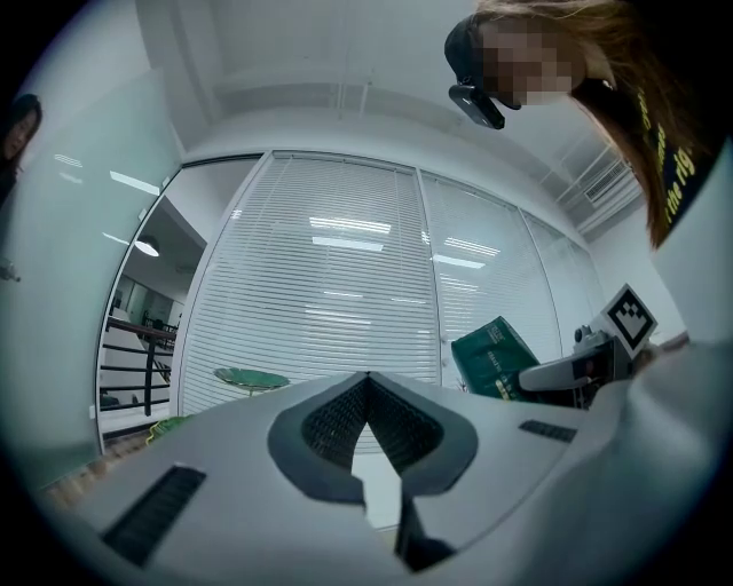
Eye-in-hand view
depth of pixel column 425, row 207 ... 1.021m
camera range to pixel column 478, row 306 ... 0.842m
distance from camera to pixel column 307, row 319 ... 0.685m
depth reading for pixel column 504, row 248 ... 1.060m
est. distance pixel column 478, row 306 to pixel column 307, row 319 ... 0.861m
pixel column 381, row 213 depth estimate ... 0.962m
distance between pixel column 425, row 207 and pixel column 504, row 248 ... 0.676m
